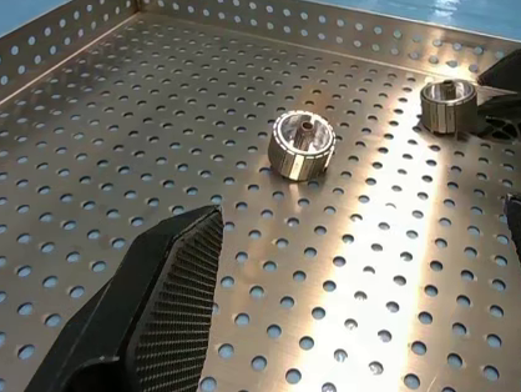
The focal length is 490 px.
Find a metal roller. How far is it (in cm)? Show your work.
Location: (302, 139)
Endpoints: (293, 180), (309, 113)
Size in pixels = √((309 - 293)² + (180 - 113)²) = 69 px
Real size ≈ 4.0 cm
Depth = focal length · real size / size in pixels = 490 · 4.0 / 69 = 28.4 cm
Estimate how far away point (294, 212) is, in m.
0.253
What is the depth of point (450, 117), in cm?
29.7
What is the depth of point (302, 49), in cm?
38.1
